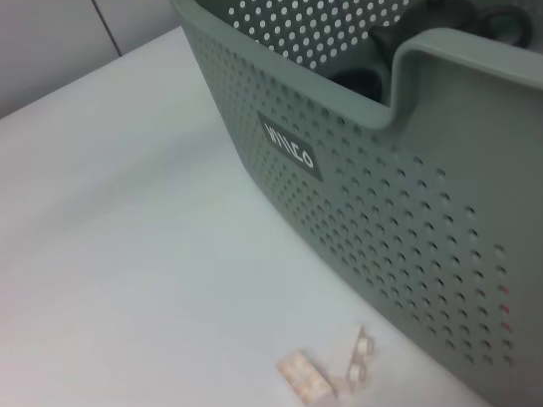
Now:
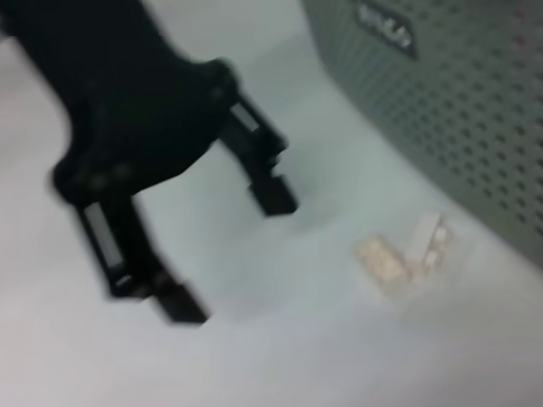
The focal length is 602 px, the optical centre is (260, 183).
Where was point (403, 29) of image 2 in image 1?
[305, 153]
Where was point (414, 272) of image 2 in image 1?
[339, 387]
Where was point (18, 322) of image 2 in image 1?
out of view
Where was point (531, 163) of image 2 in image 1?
[432, 281]
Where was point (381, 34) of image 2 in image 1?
[288, 153]
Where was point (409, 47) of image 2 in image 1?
[313, 168]
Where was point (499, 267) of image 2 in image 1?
[420, 377]
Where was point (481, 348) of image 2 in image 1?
out of view
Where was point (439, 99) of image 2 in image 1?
[346, 216]
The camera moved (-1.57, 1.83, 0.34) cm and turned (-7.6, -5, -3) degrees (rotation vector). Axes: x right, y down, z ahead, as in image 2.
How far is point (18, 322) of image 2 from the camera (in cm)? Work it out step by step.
Same point in image 1: out of view, so can't triangulate
Estimated depth ≈ 37.2 cm
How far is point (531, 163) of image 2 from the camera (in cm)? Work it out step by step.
Same point in image 1: (432, 281)
Lens distortion: small
With the camera's turn undone = (432, 281) rotated by (7.6, 5, 3) degrees = (484, 212)
Parallax in y = 212 - 163 = 49 px
Pixels from centre = 212 - 183 = 29 px
Depth = (focal length * move down - pixels from centre * move ahead) / parallax = (602 * 1.83 - 29 * 0.34) / 49 = (1101.66 - 9.86) / 49 = 1091.8 / 49 = 22.3 cm
